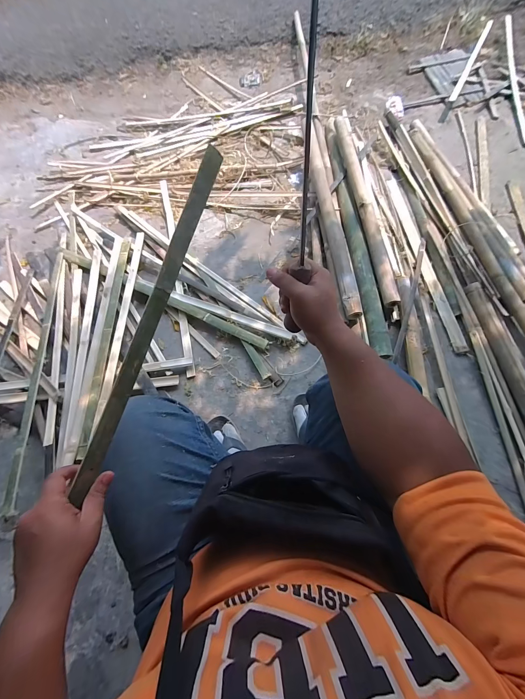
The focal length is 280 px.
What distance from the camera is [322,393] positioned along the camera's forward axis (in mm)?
473

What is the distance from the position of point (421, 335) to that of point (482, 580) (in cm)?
80.5

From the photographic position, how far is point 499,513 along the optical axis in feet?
0.863

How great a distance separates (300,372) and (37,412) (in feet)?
2.628

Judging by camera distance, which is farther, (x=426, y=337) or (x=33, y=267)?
(x=33, y=267)

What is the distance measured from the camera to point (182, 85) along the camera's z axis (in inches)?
66.99

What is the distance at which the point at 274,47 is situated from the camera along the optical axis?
177.3 centimetres

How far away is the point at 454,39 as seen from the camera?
5.853 ft

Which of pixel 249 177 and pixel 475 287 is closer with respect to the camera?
pixel 475 287

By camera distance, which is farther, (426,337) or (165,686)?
(426,337)

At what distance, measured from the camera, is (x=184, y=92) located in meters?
1.681

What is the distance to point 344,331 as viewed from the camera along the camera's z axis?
14.20 inches

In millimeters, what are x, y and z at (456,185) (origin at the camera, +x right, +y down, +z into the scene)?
(779, -657, 1106)

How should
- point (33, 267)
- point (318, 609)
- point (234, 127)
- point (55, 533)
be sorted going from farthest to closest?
point (234, 127) → point (33, 267) → point (55, 533) → point (318, 609)

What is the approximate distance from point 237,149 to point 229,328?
1.002 m

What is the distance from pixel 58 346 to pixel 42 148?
54.00 inches

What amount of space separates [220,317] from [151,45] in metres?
2.196

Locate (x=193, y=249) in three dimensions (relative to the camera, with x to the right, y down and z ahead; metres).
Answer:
(-0.274, -0.400, 1.113)

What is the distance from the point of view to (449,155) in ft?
4.258

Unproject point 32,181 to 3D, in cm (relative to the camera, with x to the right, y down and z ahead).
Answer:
(-116.9, -85.6, 141.4)

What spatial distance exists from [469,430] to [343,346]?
71.5 cm

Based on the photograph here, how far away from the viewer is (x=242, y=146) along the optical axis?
1358mm

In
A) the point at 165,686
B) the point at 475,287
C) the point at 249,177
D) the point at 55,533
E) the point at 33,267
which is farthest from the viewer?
the point at 249,177
